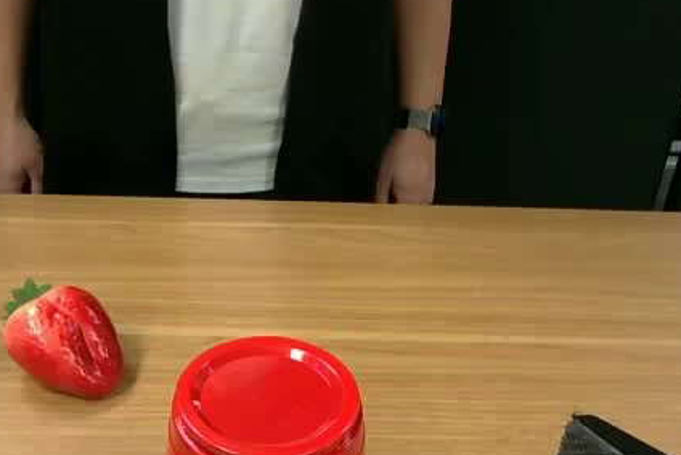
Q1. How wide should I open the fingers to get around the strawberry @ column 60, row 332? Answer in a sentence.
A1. The width across the strawberry @ column 60, row 332 works out to 6.9 centimeters.

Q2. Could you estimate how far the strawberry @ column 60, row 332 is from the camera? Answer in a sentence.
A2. The photo places the strawberry @ column 60, row 332 at a depth of 36.2 centimeters.

